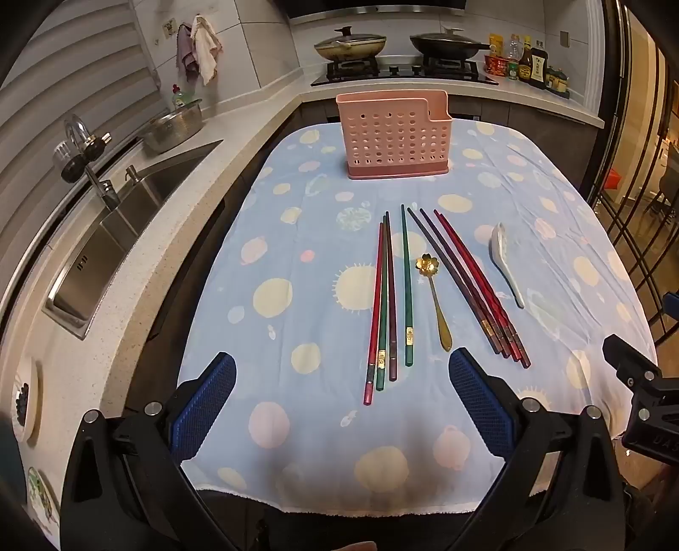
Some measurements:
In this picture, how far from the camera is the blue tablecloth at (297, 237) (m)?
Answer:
0.365 m
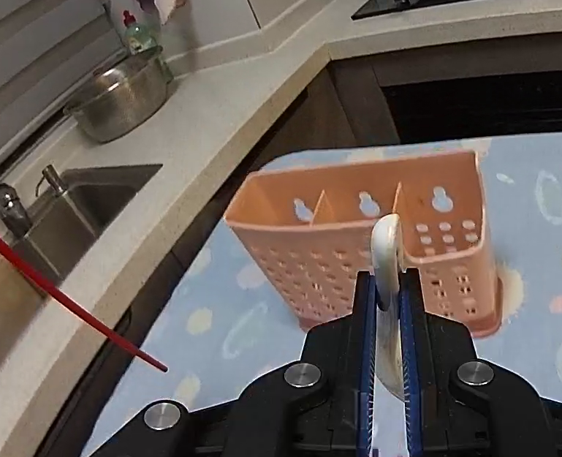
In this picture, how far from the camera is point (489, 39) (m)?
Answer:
0.665 m
